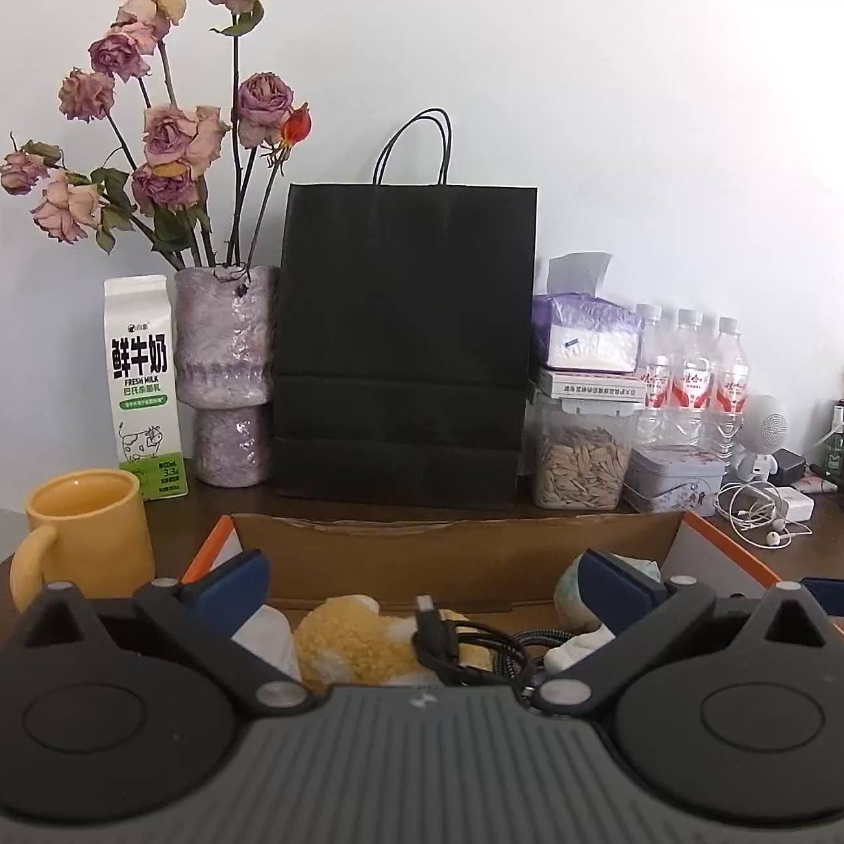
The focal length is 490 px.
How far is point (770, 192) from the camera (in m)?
0.497
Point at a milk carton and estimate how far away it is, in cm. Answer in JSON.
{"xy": [144, 390], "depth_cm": 42.4}
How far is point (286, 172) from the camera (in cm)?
51.0
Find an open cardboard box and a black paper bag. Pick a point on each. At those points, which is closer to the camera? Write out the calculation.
Open cardboard box: at (461, 552), depth ≈ 30.9 cm
Black paper bag: at (402, 345), depth ≈ 46.3 cm
Comparison: 30.9 < 46.3
Closer: open cardboard box
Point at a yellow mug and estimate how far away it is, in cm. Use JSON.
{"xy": [87, 539], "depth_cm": 25.6}
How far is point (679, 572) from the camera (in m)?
0.312
